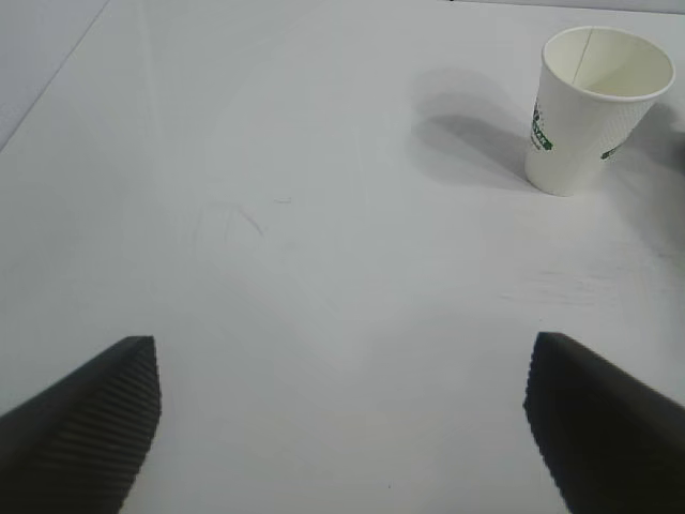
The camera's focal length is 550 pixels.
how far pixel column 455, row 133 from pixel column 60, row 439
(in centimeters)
48.8 centimeters.
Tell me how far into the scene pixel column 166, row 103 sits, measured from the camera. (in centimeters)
56.0 centimeters.
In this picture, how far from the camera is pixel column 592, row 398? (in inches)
3.9 inches.
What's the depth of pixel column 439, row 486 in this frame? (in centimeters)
34.4 centimeters.
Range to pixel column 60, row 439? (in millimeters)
85 millimeters.
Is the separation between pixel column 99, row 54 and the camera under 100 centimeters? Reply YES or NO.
YES.
